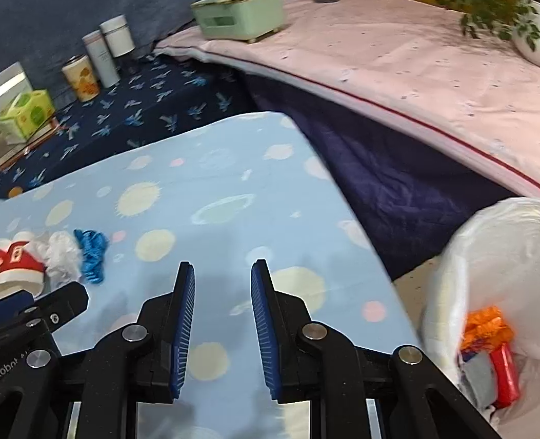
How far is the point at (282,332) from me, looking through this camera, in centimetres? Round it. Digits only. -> 9
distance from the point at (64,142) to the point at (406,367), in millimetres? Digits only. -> 799
